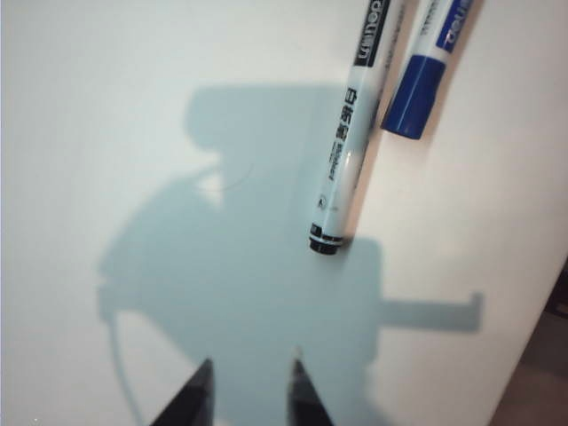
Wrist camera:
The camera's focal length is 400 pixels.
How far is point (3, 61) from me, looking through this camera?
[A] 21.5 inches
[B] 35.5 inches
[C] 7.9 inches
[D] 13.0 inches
C
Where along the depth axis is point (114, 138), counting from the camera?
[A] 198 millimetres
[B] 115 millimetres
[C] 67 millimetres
A
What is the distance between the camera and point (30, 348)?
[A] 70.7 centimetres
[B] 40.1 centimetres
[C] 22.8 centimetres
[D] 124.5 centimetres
C
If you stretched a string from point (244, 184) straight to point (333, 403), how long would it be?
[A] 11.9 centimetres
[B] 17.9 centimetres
A
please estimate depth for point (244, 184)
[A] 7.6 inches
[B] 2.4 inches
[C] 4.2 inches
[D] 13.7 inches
A
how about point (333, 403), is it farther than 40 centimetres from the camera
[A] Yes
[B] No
B
